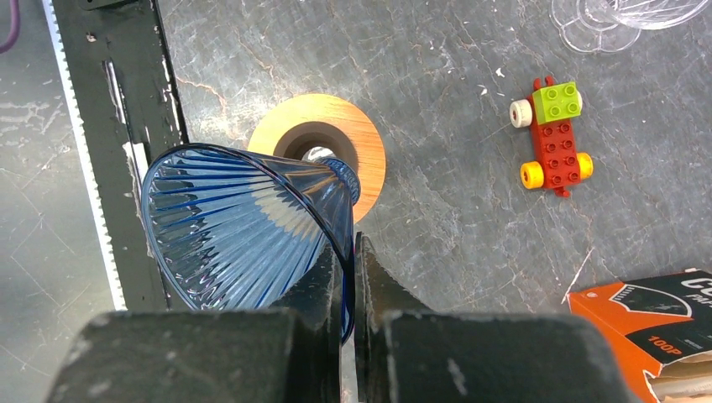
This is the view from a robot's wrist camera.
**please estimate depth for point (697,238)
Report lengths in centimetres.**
It's 37.3 cm away.

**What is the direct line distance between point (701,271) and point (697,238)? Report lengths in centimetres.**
~3.4 cm

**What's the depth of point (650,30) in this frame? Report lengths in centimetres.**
Roughly 36.5 cm from the viewpoint.

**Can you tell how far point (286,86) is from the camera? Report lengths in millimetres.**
400 mm.

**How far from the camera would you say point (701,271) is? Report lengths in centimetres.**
Maybe 36.5 cm.

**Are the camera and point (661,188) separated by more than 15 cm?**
Yes.

